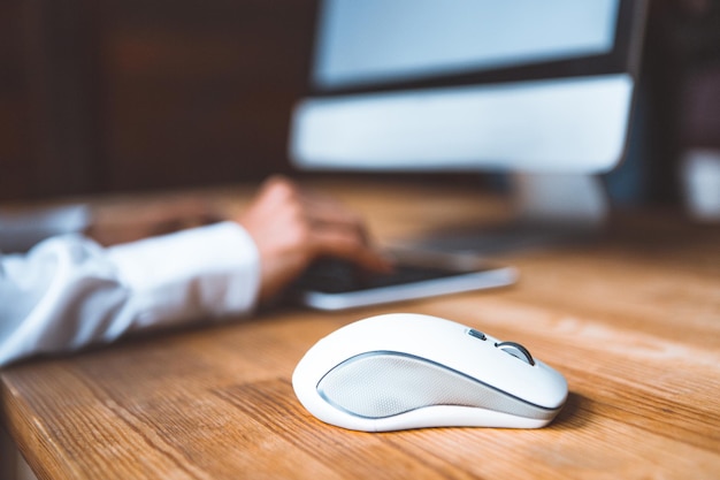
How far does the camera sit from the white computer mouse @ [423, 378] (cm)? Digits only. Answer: 39.3
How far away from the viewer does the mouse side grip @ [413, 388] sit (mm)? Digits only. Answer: 395
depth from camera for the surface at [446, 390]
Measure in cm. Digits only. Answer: 39.5
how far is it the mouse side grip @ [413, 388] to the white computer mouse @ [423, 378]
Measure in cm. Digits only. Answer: 0.6
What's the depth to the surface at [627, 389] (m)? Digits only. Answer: 0.430
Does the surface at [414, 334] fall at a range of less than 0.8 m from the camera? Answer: Yes.
